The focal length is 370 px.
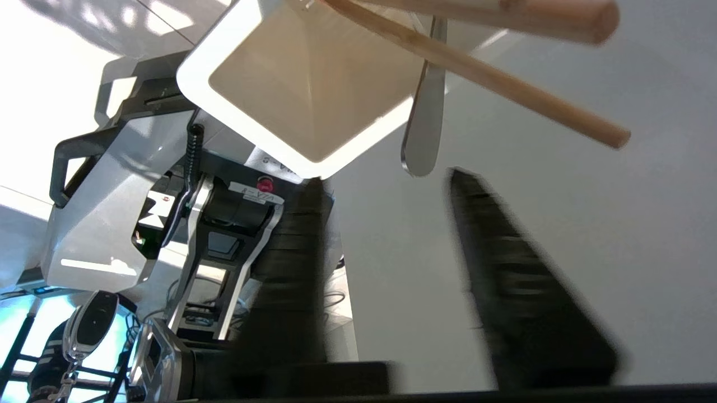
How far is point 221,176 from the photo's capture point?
603 mm

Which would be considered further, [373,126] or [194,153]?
[194,153]

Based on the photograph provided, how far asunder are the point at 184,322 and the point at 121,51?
1.734 ft

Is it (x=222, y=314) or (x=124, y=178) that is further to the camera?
(x=222, y=314)

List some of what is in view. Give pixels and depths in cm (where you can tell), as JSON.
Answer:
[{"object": "cutlery box", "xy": [302, 89]}, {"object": "spoon", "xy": [425, 128], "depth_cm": 13.4}]

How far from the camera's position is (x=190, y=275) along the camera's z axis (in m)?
0.72

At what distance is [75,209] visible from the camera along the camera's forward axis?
624mm

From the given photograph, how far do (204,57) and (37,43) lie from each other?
0.76 m

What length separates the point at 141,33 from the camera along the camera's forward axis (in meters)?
0.65

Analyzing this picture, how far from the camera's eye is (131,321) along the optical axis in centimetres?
131.9

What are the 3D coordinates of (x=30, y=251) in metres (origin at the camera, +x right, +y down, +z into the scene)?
(-0.919, 0.129, 1.019)

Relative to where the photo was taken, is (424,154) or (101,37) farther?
(101,37)

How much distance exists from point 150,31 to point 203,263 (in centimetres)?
44.0

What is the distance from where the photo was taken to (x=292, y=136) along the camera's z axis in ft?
0.55

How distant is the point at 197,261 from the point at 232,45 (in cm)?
67.0

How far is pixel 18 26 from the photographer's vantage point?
612 millimetres

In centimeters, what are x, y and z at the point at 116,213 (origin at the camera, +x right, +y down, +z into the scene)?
(-41.8, 1.3, 63.0)

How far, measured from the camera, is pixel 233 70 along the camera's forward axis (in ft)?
0.51
